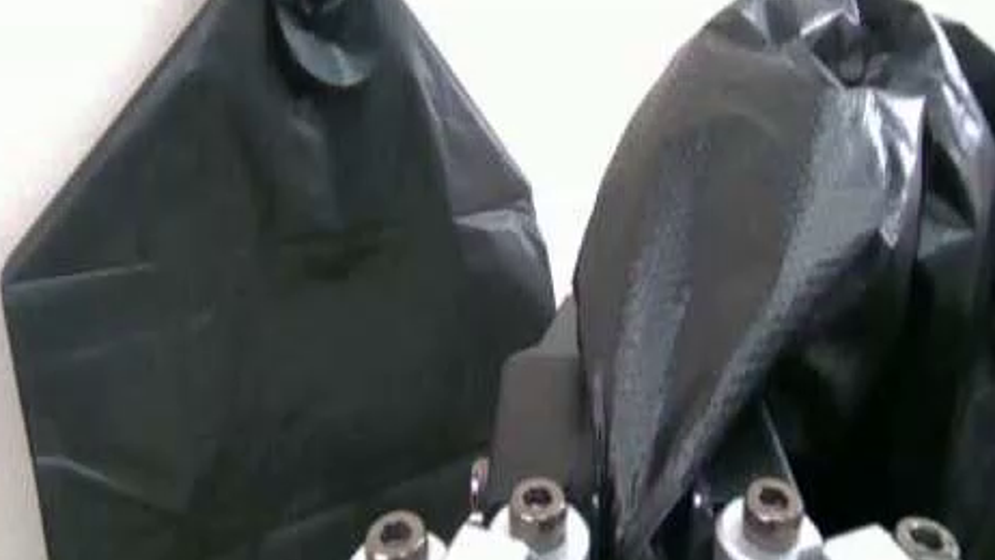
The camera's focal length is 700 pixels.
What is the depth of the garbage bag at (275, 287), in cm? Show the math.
Physical size ≈ 29.8 cm
Edges: (9, 335), (541, 241)
Apparent size = sqrt((541 - 9)^2 + (335 - 241)^2) = 540 px
Distance from the camera = focal length * physical size / apparent size = 700 * 29.8 / 540 = 38.6 cm
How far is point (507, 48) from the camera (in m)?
0.472
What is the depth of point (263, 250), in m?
0.368
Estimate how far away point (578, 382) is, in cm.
11.7
